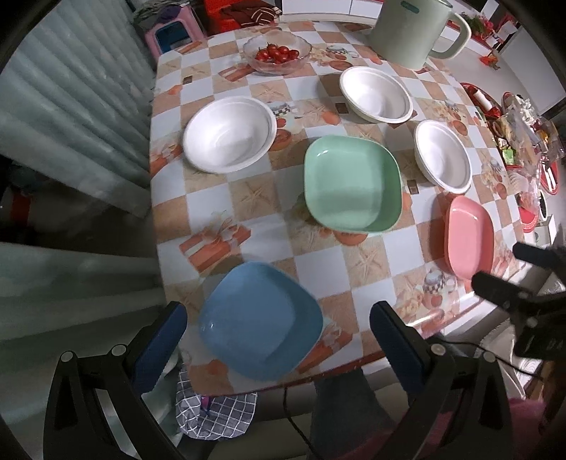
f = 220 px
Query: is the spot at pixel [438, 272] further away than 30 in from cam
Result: No.
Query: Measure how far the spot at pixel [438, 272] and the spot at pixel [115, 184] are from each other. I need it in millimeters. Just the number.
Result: 969
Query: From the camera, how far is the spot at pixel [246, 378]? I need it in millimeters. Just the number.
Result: 287
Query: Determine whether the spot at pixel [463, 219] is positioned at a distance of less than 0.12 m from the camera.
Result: No.
